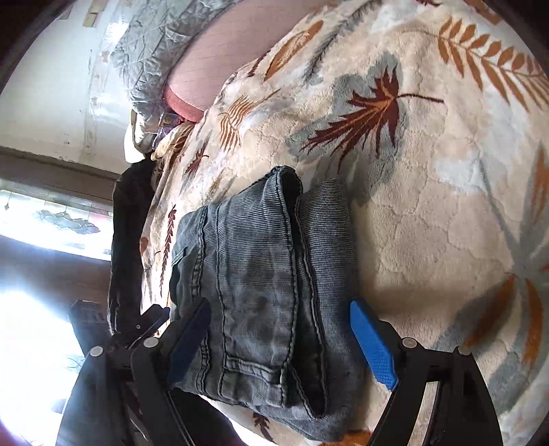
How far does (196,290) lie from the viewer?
0.597 ft

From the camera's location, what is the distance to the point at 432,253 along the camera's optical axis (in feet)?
0.304

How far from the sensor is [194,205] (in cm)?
36.0

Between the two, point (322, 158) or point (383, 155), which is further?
point (322, 158)

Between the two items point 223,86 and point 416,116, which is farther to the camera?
point 223,86

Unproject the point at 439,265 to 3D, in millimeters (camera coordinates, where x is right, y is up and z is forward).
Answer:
(86, -12, 88)

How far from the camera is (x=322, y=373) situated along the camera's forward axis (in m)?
0.110

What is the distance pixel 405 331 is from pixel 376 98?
0.175 meters

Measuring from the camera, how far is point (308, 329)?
0.402 feet

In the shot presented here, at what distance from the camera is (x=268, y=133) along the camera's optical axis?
0.209m

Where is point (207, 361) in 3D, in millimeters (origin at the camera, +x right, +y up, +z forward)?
(-62, -105, 155)

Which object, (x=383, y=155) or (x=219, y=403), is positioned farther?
(x=219, y=403)

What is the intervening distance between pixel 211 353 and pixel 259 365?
0.057m

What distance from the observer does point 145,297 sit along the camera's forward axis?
54.1 centimetres

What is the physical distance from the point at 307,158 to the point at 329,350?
15.6 centimetres

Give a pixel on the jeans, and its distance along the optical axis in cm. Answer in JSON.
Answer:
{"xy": [261, 281], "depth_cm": 14.3}

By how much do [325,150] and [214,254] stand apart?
13.1 cm

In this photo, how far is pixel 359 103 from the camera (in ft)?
0.477
